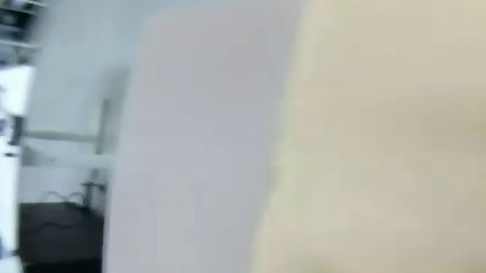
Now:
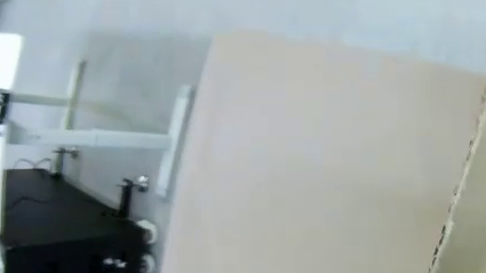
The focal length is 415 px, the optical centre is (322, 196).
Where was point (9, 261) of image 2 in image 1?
out of view
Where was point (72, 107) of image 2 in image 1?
[99, 143]
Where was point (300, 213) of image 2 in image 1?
[192, 152]
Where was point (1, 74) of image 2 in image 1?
[14, 101]
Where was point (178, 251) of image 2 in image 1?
[118, 214]
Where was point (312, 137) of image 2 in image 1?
[200, 82]
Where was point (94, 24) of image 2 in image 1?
[114, 63]
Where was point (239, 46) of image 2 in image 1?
[156, 24]
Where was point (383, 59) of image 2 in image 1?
[248, 1]
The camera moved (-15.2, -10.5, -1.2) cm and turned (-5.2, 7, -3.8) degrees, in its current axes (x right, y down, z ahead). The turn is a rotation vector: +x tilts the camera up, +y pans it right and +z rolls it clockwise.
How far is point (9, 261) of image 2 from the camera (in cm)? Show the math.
Same point in image 1: out of view, so can't triangulate
Depth by eye ≈ 105.9 cm
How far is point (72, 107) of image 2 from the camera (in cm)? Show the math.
Same point in image 1: (99, 143)
Lens distortion: too large to triangulate
Depth by eye ≈ 200.0 cm
